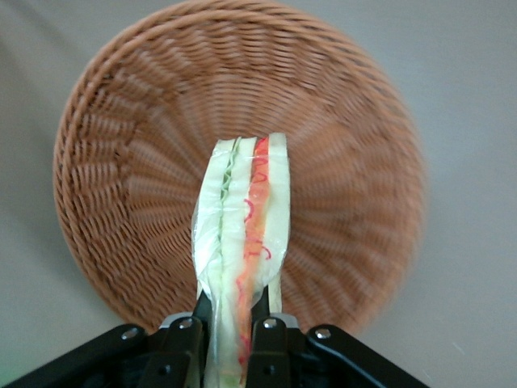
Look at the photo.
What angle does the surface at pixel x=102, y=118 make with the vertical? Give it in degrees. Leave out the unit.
29
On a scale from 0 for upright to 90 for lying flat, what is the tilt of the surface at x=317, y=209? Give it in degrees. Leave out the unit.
89
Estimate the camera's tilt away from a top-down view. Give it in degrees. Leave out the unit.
16
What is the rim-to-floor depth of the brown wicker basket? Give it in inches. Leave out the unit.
2
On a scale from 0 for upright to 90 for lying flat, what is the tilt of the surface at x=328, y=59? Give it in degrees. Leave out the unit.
33
